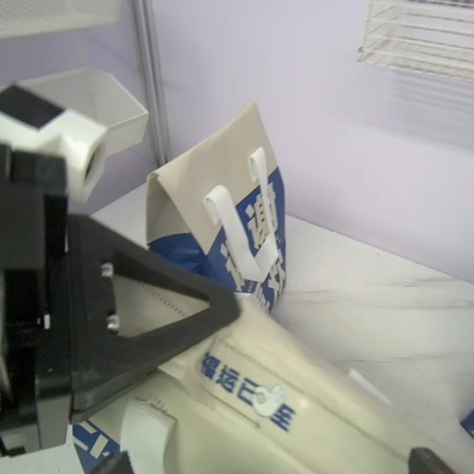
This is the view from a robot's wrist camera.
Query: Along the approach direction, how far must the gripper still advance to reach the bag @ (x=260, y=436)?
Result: 3.3 cm
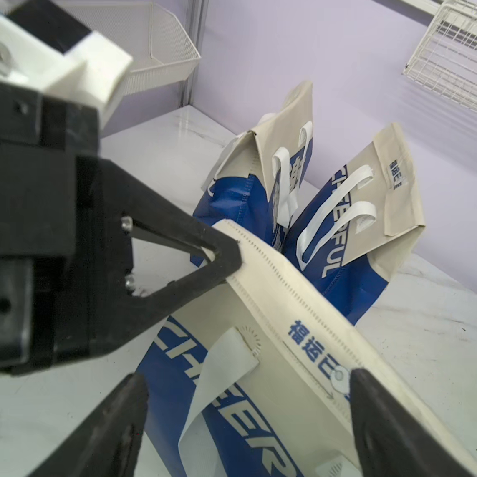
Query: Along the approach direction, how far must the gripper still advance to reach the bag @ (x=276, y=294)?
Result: 5.6 cm
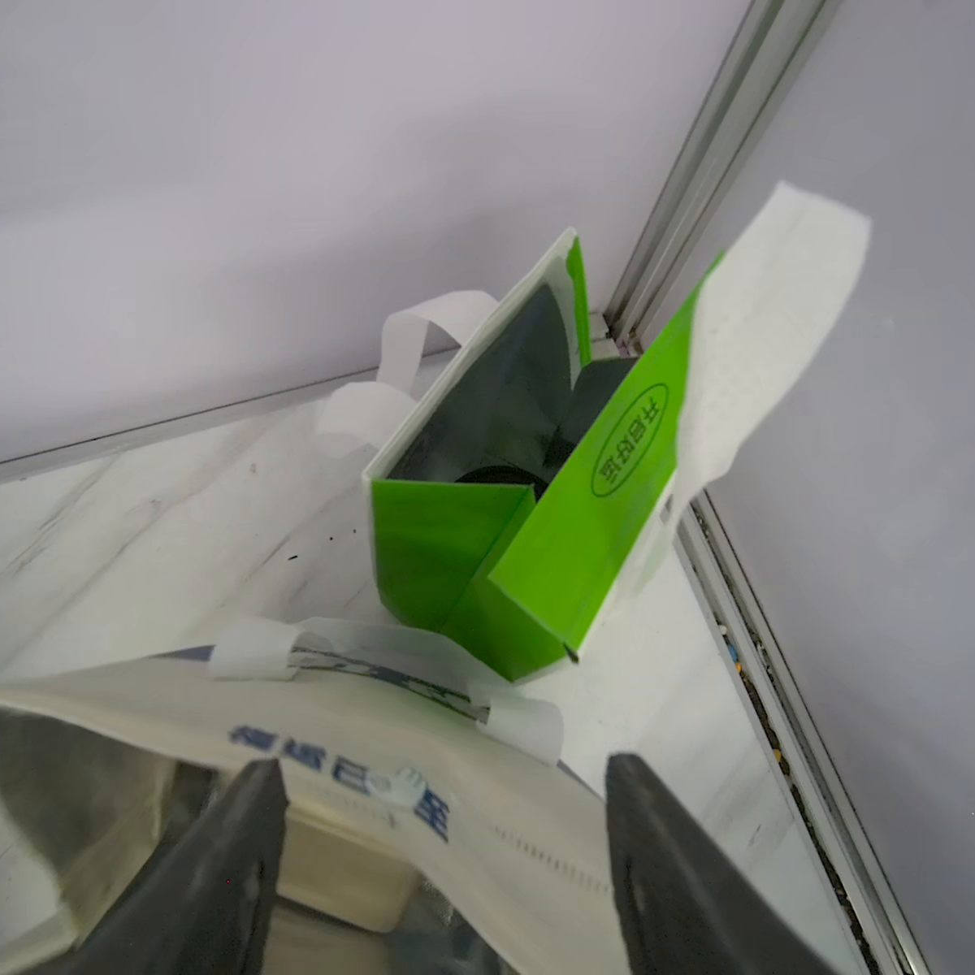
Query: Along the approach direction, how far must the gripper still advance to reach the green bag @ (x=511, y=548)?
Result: 6.3 cm
